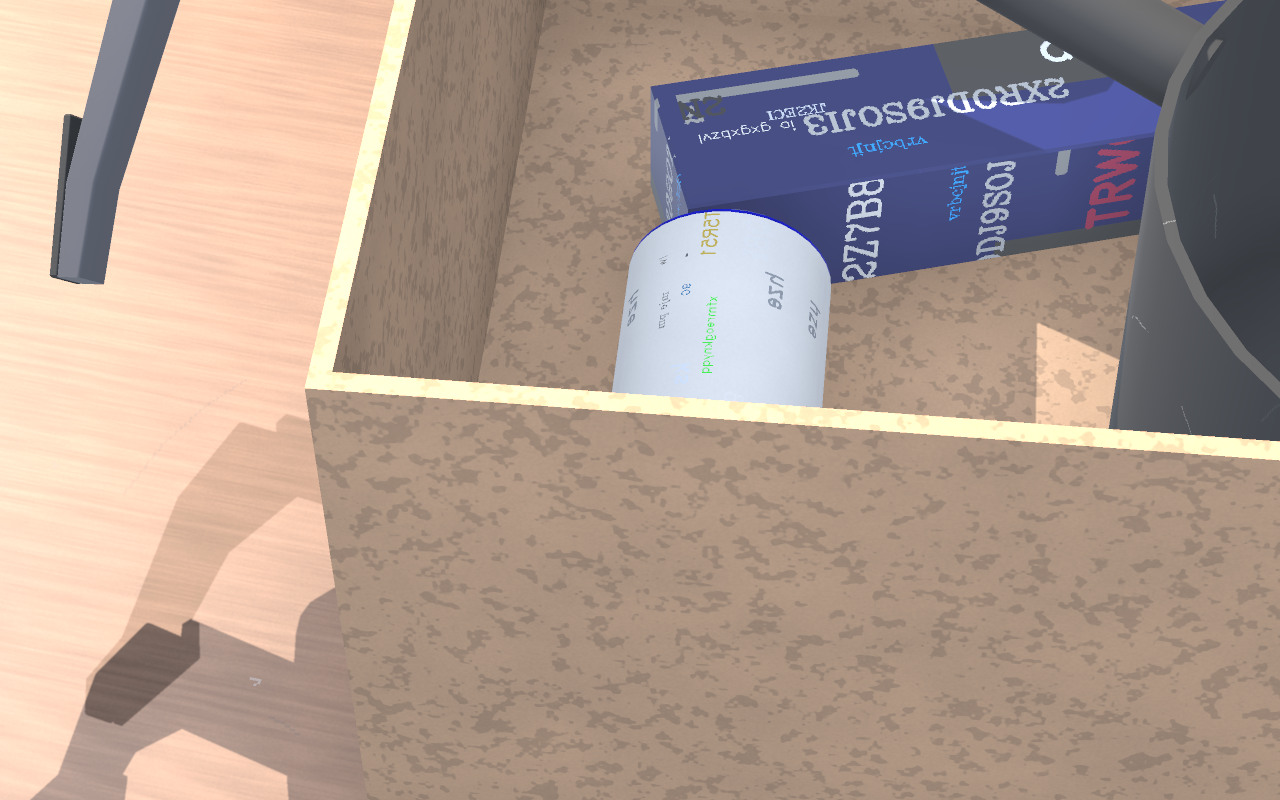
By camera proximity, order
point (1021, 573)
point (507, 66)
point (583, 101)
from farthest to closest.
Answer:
point (583, 101), point (507, 66), point (1021, 573)

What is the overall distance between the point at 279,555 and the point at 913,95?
0.692 feet

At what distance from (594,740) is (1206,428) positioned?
0.501ft

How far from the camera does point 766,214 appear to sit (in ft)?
2.395

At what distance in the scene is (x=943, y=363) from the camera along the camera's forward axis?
73.9cm

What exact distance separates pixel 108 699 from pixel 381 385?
0.194 metres

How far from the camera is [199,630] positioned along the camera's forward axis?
689 millimetres

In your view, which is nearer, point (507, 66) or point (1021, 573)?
point (1021, 573)

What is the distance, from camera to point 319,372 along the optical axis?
0.519m

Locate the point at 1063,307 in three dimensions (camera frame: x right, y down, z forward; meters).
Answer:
(0.115, -0.025, 0.752)

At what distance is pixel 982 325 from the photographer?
2.454 ft

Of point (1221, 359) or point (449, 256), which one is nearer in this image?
point (1221, 359)

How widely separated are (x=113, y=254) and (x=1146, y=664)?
1.118 ft

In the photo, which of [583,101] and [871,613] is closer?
[871,613]

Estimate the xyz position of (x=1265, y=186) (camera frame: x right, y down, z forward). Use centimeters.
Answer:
(16.5, -5.6, 73.0)

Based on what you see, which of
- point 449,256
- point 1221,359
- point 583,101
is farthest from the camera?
point 583,101

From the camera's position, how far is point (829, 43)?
819 millimetres

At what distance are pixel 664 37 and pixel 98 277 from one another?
25.7cm

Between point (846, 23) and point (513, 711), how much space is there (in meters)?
0.305

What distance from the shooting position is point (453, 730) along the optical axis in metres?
0.603

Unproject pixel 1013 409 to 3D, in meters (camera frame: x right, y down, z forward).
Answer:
(0.099, 0.003, 0.729)

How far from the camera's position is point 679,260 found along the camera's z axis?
0.696m

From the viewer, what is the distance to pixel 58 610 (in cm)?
69.3
